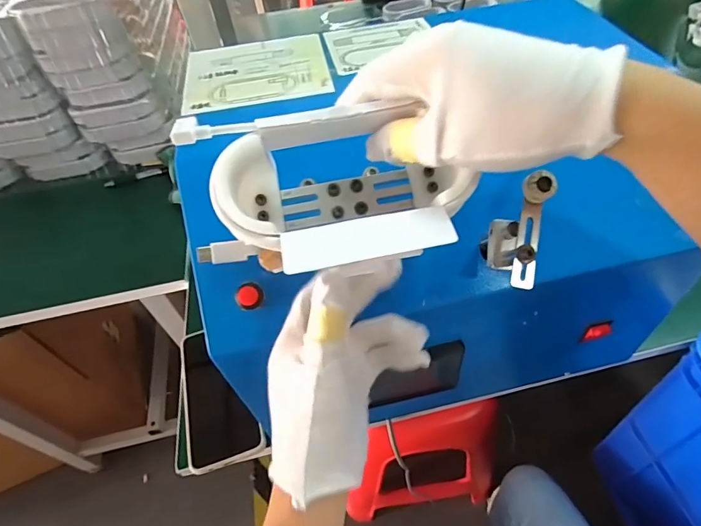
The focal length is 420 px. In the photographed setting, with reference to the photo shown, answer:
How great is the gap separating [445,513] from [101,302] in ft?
3.16

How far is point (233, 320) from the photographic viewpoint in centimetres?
29.9

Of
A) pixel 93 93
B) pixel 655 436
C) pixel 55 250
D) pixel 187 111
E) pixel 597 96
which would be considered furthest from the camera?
pixel 55 250

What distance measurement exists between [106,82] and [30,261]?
1.070 feet

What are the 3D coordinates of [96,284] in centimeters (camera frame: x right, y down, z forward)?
(-45.7, 3.8, 79.8)

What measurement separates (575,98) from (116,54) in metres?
0.72

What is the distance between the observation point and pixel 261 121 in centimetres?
21.5

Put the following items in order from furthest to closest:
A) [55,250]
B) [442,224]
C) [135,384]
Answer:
[135,384], [55,250], [442,224]

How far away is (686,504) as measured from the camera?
538 millimetres

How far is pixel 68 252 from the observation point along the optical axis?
774 mm

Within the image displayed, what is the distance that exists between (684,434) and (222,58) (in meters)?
0.69

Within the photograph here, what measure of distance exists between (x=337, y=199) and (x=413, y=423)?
641 millimetres

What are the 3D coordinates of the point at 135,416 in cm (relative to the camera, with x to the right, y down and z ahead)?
(-61.0, 43.8, 125.1)

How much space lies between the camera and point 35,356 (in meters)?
0.94

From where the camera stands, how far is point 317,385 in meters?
0.23

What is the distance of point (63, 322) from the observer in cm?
101.3

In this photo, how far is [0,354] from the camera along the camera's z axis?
2.947ft

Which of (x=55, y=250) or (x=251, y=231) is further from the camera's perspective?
(x=55, y=250)

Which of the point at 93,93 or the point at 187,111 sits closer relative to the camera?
the point at 187,111

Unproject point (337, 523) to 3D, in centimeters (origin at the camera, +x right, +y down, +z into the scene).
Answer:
(-0.7, 15.3, 25.1)

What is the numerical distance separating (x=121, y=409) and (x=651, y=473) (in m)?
1.23

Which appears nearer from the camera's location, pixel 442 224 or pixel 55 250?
pixel 442 224

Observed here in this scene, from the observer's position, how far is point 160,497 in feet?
4.10
